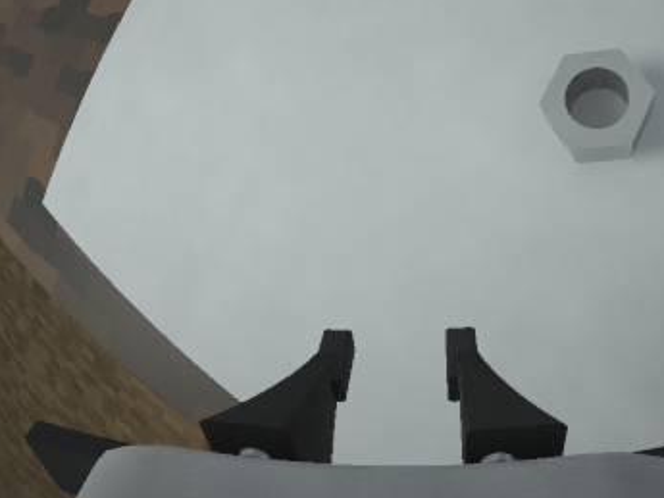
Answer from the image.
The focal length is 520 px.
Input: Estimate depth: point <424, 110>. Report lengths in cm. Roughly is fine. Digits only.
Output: 19
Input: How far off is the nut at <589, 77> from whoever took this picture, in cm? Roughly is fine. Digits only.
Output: 14
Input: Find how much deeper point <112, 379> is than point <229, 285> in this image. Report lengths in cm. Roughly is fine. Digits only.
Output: 122
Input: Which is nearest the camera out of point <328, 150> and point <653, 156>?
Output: point <653, 156>
